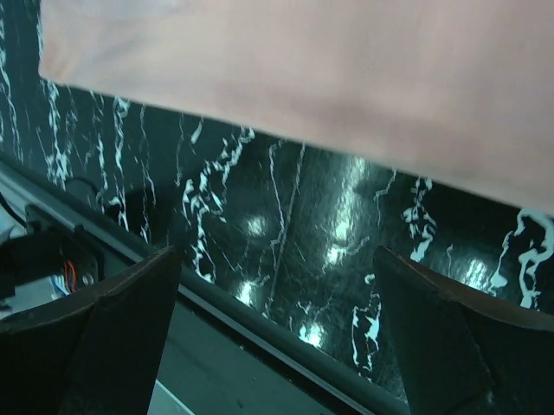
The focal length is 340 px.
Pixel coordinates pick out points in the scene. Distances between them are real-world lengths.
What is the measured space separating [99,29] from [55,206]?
26.0 centimetres

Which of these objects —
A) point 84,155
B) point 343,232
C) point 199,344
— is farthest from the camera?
point 84,155

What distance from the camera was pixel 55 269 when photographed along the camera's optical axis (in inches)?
17.19

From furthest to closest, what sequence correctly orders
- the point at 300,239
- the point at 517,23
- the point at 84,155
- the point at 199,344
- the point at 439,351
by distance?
1. the point at 84,155
2. the point at 199,344
3. the point at 300,239
4. the point at 517,23
5. the point at 439,351

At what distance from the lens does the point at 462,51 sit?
15.7 cm

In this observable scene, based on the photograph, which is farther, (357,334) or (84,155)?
(84,155)

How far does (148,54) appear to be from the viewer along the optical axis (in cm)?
28.1

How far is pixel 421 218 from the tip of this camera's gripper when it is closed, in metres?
0.088

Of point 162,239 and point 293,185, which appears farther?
point 162,239

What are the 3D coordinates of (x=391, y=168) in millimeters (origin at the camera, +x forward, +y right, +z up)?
(188, 62, 24)

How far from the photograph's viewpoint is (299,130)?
0.705 ft

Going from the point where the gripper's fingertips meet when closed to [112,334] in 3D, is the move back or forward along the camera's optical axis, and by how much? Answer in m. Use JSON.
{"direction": "back", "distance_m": 0.059}

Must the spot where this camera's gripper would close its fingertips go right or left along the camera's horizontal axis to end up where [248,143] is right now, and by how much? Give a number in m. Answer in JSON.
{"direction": "left", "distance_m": 0.022}

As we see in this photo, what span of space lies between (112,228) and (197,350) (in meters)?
0.168

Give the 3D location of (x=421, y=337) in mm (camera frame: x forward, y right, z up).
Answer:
(102, 43, -38)

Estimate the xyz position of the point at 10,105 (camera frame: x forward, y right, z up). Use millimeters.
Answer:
(472, -380, 150)

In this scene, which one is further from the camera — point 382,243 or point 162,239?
point 162,239

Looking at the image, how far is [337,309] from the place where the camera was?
22.9 centimetres

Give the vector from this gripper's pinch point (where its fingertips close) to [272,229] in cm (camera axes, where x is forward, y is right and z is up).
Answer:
(9.9, -0.4, 0.6)

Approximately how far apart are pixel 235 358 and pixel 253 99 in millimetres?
220

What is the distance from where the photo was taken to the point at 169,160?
11.76 inches

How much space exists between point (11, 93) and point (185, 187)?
1.193 ft

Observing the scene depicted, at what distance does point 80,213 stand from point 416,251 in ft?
1.345

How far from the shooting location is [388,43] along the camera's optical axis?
0.574ft

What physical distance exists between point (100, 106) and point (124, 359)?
32.1 cm

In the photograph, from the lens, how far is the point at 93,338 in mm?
81

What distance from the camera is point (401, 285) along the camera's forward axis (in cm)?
11.9
